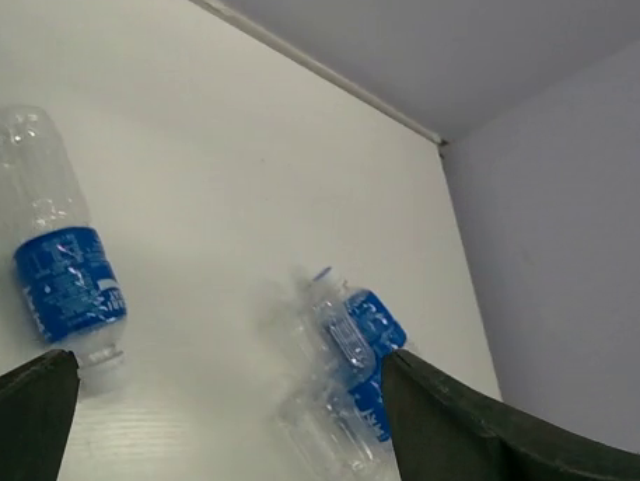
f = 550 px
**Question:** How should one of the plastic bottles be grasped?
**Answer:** It should be gripped gently around its body, as thin plastic may crush under excessive force.

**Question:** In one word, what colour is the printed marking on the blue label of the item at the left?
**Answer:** White

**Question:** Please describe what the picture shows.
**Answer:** Clear plastic bottles with blue labels lie on a white surface beside plain walls, with dark gripper fingers visible at the lower edges.

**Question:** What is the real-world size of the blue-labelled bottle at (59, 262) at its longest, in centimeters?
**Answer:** 23.2

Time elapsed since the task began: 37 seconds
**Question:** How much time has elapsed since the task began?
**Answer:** The elapsed time is 37 seconds.

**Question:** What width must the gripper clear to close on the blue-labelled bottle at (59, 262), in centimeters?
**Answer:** 5.7

